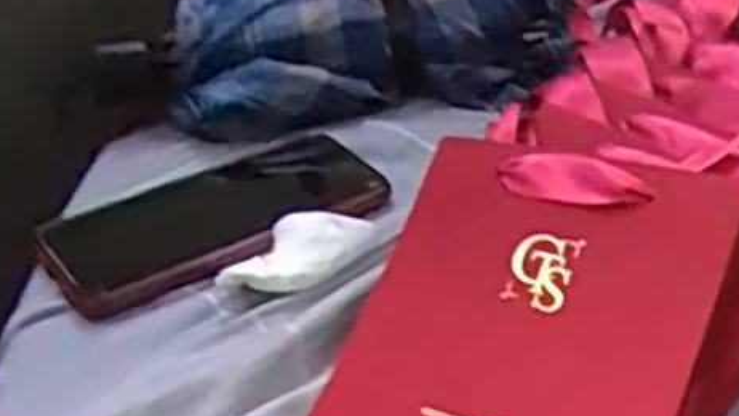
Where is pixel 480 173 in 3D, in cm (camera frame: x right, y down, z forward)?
(4.6, -1.4, 47.5)

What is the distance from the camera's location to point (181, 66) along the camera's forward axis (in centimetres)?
65.9

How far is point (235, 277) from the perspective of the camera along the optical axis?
0.516 m

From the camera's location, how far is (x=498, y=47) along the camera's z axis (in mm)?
663

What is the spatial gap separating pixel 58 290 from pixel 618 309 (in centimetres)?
25.8

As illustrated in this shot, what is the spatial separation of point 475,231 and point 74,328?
0.608 feet

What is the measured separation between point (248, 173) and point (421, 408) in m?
0.235

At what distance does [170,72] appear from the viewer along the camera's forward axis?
661 mm

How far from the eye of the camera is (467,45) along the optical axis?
65.9 cm

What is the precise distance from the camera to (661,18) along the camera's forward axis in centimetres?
53.2

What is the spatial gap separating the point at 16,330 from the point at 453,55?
28.8cm

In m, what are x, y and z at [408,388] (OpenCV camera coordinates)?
(0.015, 0.070, 0.446)

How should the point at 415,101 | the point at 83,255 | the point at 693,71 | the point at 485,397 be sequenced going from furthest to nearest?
1. the point at 415,101
2. the point at 83,255
3. the point at 693,71
4. the point at 485,397

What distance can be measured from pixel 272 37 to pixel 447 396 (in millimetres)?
277

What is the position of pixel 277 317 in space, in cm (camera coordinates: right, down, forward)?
(-3.9, 4.7, 49.4)

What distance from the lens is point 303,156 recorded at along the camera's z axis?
2.100 feet

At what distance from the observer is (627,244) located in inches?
17.04

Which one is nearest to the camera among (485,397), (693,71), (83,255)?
(485,397)

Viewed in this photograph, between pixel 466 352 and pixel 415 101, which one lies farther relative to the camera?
pixel 415 101

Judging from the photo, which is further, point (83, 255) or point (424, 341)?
point (83, 255)

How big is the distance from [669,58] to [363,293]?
0.179 meters

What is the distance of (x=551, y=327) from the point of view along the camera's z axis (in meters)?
0.436

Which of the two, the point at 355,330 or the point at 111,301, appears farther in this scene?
the point at 111,301
